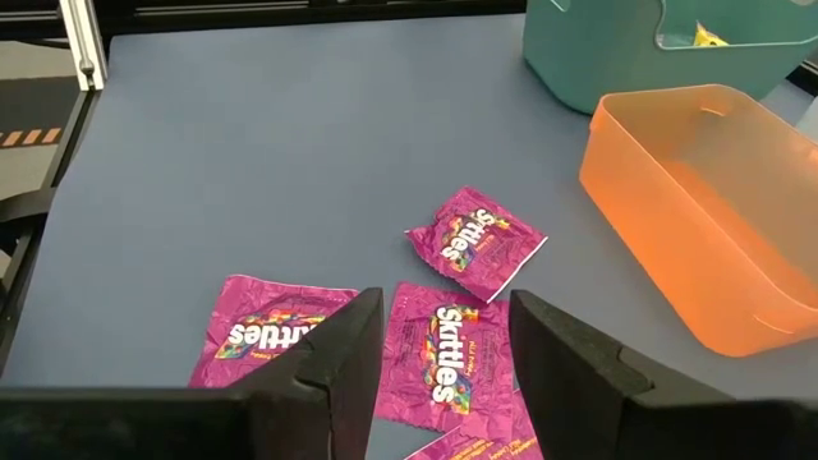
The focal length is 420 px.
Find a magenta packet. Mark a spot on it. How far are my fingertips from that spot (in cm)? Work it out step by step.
Where the fingertips would meet: at (452, 302), depth ≈ 10.9 cm
Magenta packet: at (478, 243), depth ≈ 27.5 cm
Ahead = object depth − fingertip depth = 27.5 − 10.9 = 16.6 cm
Right of the fingertips ≈ 3.4 cm
Down from the fingertips ≈ -1.1 cm
Straight-line distance = √(ahead² + right² + down²) = √(16.6² + 3.4² + (-1.1)²) = 17.0 cm
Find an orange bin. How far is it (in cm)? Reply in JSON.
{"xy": [699, 171], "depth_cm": 34.2}
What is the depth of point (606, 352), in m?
0.072
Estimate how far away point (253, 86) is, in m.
0.386
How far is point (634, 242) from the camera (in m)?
0.283
